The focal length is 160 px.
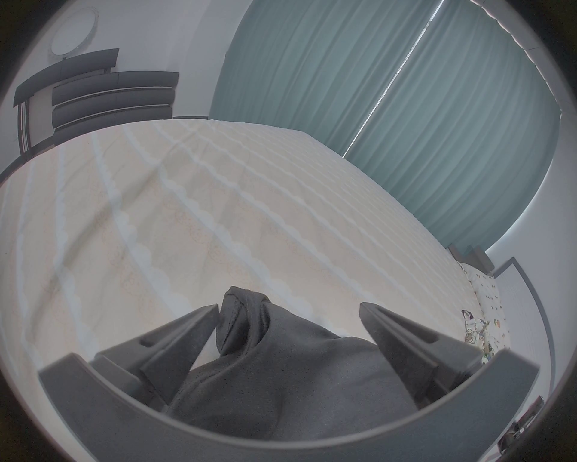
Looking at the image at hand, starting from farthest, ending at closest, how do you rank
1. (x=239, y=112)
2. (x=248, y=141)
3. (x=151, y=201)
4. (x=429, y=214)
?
(x=239, y=112) → (x=429, y=214) → (x=248, y=141) → (x=151, y=201)

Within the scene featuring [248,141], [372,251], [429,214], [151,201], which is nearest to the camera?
[151,201]

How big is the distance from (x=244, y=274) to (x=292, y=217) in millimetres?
123

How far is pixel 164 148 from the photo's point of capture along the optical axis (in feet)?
0.72

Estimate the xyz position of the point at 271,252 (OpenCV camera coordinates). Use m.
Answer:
(-0.018, 0.025, 0.175)

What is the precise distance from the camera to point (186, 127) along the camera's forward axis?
0.31m

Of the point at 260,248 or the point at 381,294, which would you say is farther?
the point at 381,294

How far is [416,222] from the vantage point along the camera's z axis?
75.9cm

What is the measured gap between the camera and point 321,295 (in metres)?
0.17

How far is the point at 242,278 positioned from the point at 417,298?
0.34m

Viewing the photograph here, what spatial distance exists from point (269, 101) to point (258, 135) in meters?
1.20

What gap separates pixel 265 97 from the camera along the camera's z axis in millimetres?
1226

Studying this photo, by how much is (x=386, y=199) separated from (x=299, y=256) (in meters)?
0.73

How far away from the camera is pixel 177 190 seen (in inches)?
6.80

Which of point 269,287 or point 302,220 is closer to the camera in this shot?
point 269,287

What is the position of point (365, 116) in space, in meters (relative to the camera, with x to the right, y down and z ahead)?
(0.606, -0.885, 0.961)

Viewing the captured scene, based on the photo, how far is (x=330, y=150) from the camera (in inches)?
34.88

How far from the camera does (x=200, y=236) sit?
14.8 centimetres

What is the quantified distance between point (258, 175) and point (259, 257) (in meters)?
0.18

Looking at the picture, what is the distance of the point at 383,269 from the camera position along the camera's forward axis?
10.05 inches

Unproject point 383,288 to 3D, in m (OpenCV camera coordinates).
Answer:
(0.155, 0.094, 0.220)

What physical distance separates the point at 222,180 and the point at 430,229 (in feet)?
5.39

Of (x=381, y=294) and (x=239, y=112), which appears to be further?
(x=239, y=112)
